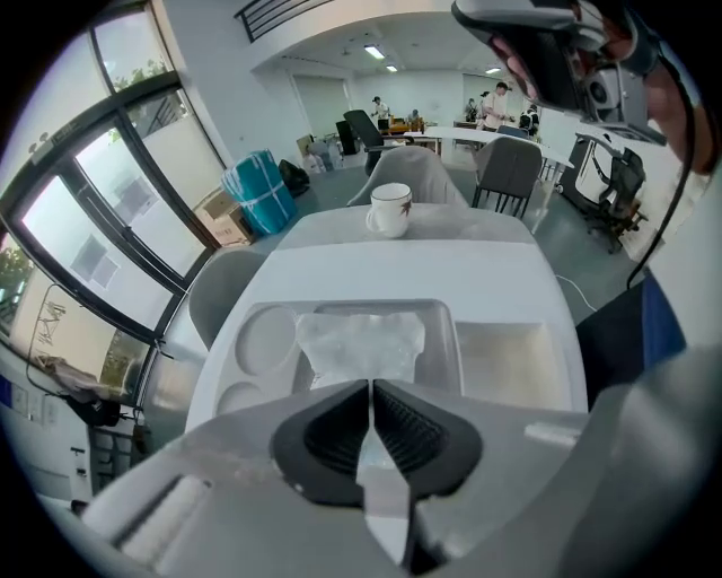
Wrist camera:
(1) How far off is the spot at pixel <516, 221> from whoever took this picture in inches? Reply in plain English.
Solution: It's roughly 12.1 in from the lens.
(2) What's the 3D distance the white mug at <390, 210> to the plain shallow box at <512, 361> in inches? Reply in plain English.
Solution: I'd say 11.6 in.
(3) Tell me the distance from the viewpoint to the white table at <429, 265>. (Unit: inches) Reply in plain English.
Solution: Roughly 10.9 in from the viewpoint.
